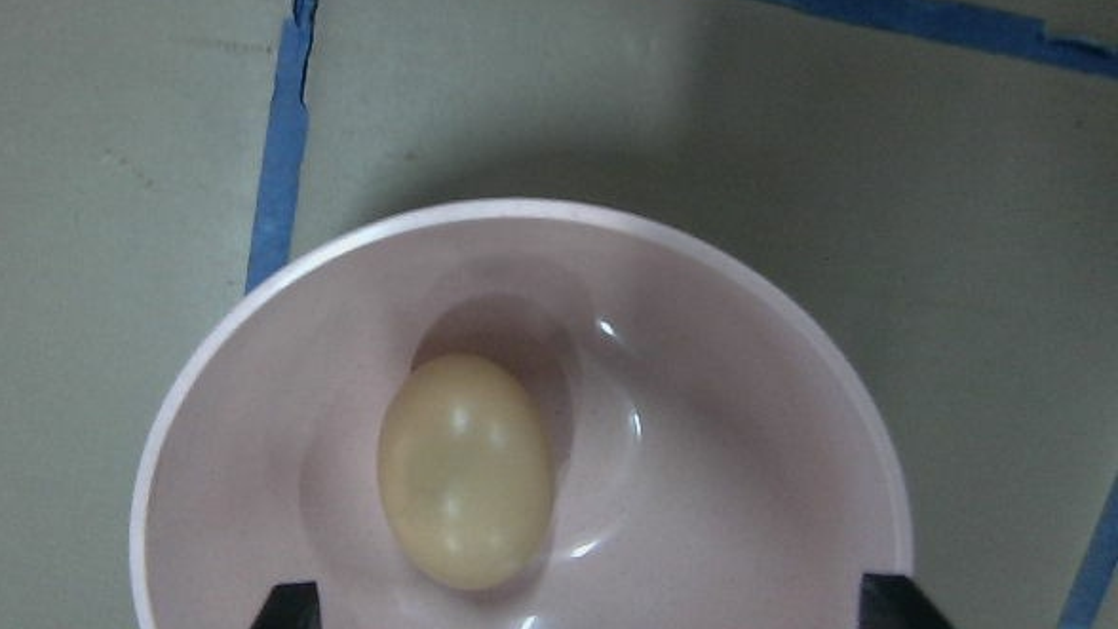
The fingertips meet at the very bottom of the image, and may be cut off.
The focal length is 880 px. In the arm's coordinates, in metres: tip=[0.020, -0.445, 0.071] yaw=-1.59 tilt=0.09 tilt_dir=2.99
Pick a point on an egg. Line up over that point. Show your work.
Egg: at (464, 449)
Where the gripper would land: (567, 454)
Gap right in the image ≈ -0.024 m
Gap up in the image ≈ 0.014 m
Image right, in the arm's axes = (cos(yaw), sin(yaw)) = (cos(-1.59), sin(-1.59)) = (-0.019, -1.000)
Image up, in the arm's axes = (-sin(yaw), cos(yaw)) = (1.000, -0.019)
Move = gap right × image right + gap up × image up = -0.024 × (-0.019, -1.000) + 0.014 × (1.000, -0.019) = (0.014, 0.024) m
Target = tip + move = (0.020, -0.445) + (0.014, 0.024) = (0.034, -0.421) m
Length of the move = √(0.014² + 0.024²) = 0.028 m
Lined up to begin with (within 0.02 m)? 0.028 ≥ 0.02, so no
